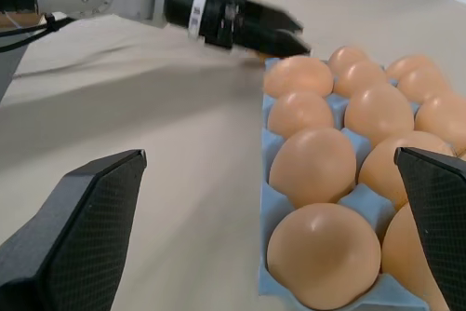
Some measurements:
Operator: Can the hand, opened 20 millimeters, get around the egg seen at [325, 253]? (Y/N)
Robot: N.
